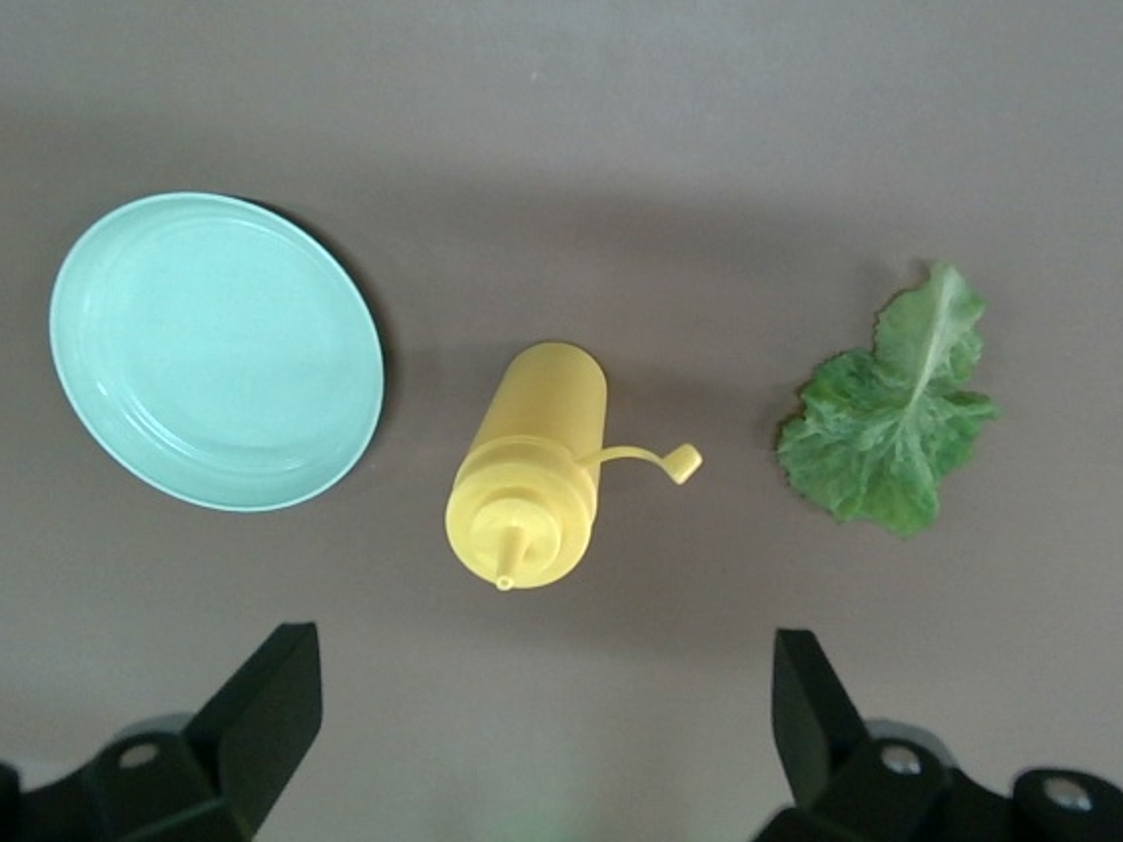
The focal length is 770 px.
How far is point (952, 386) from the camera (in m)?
0.453
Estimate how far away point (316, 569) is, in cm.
52.9
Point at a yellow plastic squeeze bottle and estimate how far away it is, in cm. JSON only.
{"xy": [523, 501], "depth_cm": 31.3}
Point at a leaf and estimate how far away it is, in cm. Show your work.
Pixel: (890, 421)
Endpoints: (831, 513), (969, 288)
Span in pixels = √((969 - 831)² + (513 - 288)²) = 264 px
Actual span ≈ 16.0 cm
Depth = focal length × actual span / span in pixels = 770 × 16.0 / 264 = 46.7 cm
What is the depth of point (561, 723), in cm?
56.6
